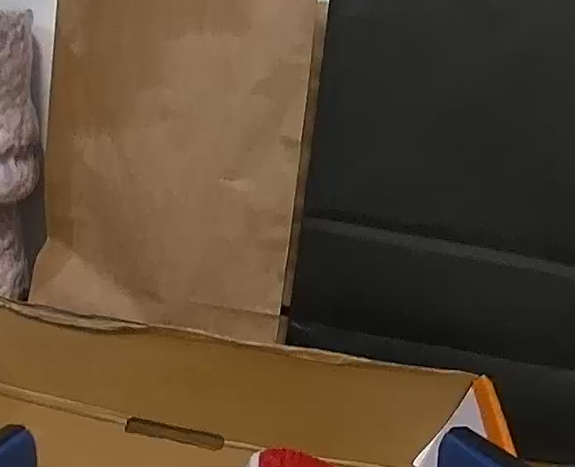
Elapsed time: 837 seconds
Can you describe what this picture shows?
An open cardboard box with a bit of something red at the bottom edge sits in front of a brown paper bag, a black surface and a fuzzy grey item, with dark blue gripper tips in the lower corners.
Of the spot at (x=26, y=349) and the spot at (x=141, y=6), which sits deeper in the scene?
the spot at (x=141, y=6)
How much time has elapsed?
837 seconds
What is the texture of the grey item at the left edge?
Soft and fuzzy
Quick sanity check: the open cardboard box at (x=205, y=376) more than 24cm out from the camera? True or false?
true
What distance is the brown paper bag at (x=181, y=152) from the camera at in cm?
about 39.4cm
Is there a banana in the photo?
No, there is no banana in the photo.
